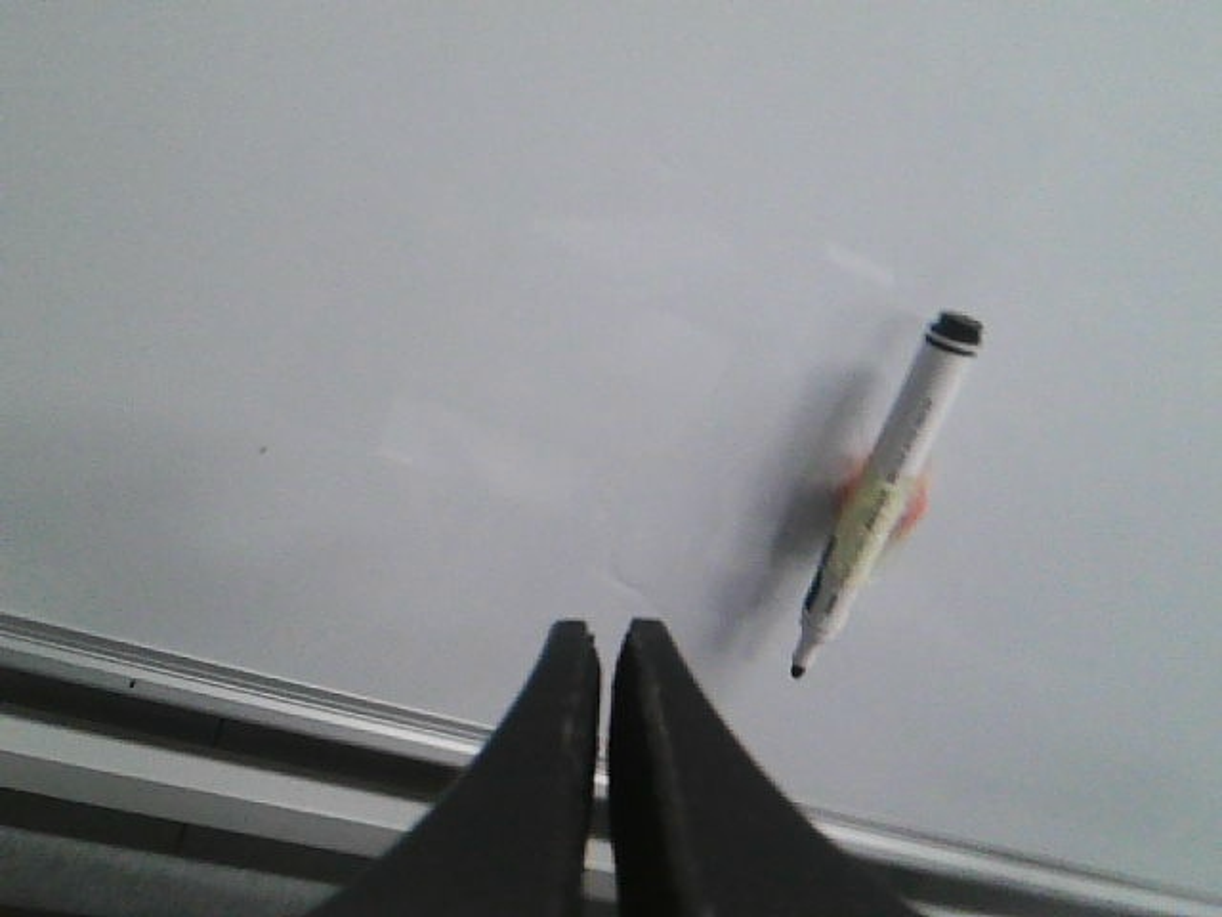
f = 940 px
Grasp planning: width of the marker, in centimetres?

1.6 centimeters

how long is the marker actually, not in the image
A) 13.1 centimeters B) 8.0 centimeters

A)

